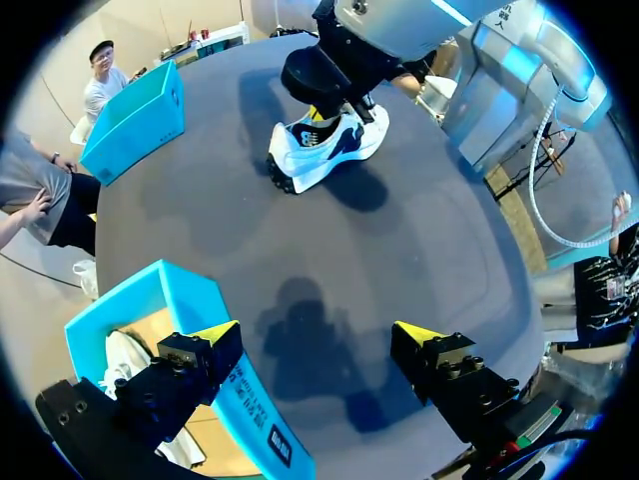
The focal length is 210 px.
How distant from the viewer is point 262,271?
1.043 feet

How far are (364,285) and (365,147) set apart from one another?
25.6cm

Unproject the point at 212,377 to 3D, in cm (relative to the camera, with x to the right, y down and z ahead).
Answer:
(-4.5, 5.6, 6.8)

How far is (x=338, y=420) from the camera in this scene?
0.25m

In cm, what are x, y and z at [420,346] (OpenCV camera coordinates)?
(4.6, 4.6, 7.9)

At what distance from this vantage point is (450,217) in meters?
0.37

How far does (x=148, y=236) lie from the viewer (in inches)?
12.76

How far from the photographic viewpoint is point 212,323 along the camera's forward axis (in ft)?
0.74

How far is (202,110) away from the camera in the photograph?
1.449ft

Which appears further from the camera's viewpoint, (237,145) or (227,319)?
(237,145)

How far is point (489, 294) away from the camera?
322mm

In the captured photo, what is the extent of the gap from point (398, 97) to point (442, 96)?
1.19m

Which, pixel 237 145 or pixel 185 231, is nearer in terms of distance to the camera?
pixel 185 231

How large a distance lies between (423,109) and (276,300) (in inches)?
72.97

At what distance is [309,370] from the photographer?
0.901ft

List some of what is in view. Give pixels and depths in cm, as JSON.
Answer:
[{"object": "sneaker", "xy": [324, 145], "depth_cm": 30.1}]

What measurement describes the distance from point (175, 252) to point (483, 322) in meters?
0.60

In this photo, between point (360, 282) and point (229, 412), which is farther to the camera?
point (360, 282)
